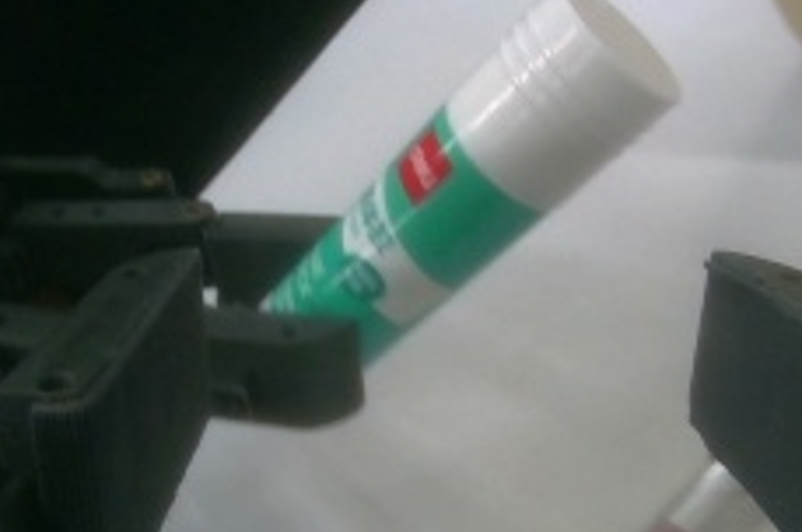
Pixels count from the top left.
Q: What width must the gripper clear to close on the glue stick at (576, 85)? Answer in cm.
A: Approx. 2.3 cm.
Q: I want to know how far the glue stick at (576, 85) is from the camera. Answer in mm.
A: Approx. 106 mm.
